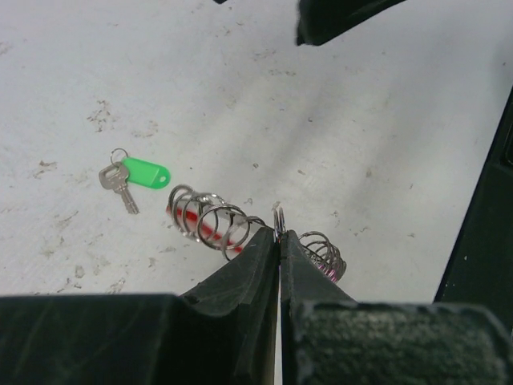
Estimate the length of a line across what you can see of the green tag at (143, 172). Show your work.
True span ≈ 4.0 cm
Edges: (127, 168), (169, 180)
Span in pixels = √((169 - 127)² + (180 - 168)²) = 44 px
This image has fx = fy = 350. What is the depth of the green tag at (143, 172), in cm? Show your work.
Depth = focal length · true span / span in pixels = 350 · 4.0 / 44 = 31.8 cm
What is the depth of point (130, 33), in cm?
38.3
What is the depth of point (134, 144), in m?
0.324
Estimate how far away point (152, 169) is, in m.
0.311
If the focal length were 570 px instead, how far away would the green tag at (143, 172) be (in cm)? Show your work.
Depth = focal length · true span / span in pixels = 570 · 4.0 / 44 = 51.8 cm
